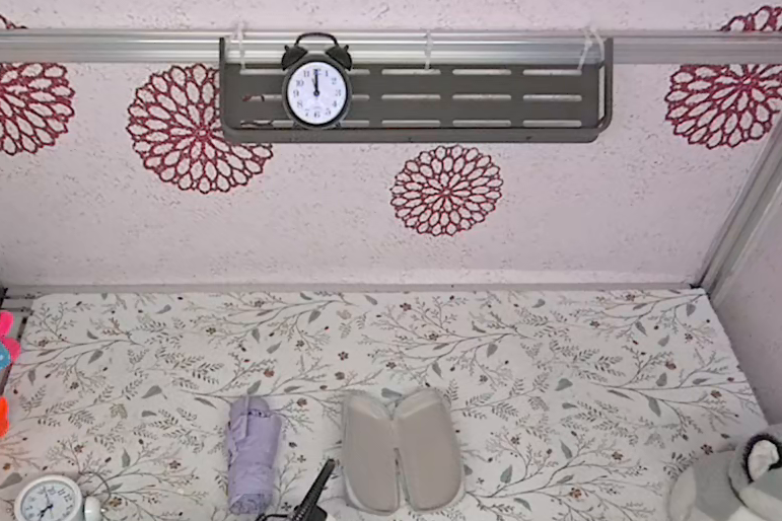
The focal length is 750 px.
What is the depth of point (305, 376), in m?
1.130
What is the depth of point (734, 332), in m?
1.224
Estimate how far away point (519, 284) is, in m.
1.279
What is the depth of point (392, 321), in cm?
120.2
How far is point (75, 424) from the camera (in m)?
1.076
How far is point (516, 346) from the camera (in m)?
1.170
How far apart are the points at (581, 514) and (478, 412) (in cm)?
20.1
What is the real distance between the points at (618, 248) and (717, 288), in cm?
18.3
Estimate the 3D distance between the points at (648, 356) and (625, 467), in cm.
22.1
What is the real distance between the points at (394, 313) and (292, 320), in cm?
16.5
